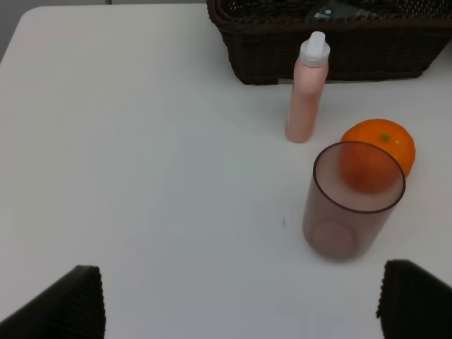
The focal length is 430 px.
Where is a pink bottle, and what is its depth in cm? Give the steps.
Pixel: (311, 65)
Endpoints: (294, 83), (321, 90)
Apparent size = sqrt((321 - 294)**2 + (90 - 83)**2) = 28 px
Physical size ~ 2.8 cm
Depth = focal length * physical size / apparent size = 430 * 2.8 / 28 = 43.0 cm
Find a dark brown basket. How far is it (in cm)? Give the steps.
Pixel: (396, 44)
Endpoints: (224, 42), (446, 42)
Apparent size = 446 - 224 = 222 px
Physical size ~ 24.8 cm
Depth = focal length * physical size / apparent size = 430 * 24.8 / 222 = 48.0 cm
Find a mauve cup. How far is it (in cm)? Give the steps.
Pixel: (357, 187)
Endpoints: (343, 259), (366, 143)
Apparent size = sqrt((366 - 343)**2 + (259 - 143)**2) = 118 px
Physical size ~ 10.5 cm
Depth = focal length * physical size / apparent size = 430 * 10.5 / 118 = 38.3 cm
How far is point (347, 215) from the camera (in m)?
0.32
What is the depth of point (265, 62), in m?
0.50
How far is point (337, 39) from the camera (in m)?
0.47
